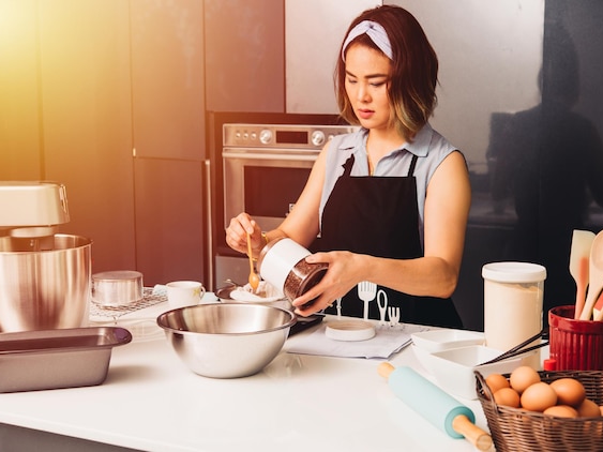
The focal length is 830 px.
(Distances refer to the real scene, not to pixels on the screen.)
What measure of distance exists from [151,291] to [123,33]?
1.77 m

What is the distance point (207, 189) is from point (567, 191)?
4.89 feet

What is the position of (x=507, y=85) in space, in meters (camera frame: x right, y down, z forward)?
(0.71, -0.49, 2.85)

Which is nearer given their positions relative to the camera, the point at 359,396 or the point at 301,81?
the point at 359,396

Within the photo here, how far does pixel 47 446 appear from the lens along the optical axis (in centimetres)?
138

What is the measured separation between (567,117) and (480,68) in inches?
13.5

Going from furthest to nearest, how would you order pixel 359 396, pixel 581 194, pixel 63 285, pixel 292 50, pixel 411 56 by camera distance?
1. pixel 292 50
2. pixel 581 194
3. pixel 411 56
4. pixel 63 285
5. pixel 359 396

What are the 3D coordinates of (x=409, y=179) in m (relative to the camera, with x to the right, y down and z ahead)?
(0.30, -0.13, 2.32)

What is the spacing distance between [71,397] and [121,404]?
10cm

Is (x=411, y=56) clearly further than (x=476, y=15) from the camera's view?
No

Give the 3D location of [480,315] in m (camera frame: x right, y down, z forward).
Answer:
(0.64, 0.32, 2.96)

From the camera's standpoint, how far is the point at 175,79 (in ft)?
11.6

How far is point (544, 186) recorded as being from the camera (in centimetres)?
283

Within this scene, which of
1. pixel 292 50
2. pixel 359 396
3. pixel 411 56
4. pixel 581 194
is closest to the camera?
pixel 359 396

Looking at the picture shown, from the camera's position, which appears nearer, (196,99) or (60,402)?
(60,402)

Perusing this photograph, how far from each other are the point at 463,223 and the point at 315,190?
0.52 m

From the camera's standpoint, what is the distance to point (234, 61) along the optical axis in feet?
11.3

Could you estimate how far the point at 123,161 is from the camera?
3701 mm

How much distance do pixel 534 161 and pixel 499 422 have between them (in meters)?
1.88

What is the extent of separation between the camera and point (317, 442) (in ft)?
3.98

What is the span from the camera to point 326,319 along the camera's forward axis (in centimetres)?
195

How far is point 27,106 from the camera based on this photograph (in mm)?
3674

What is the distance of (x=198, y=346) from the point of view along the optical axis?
147cm
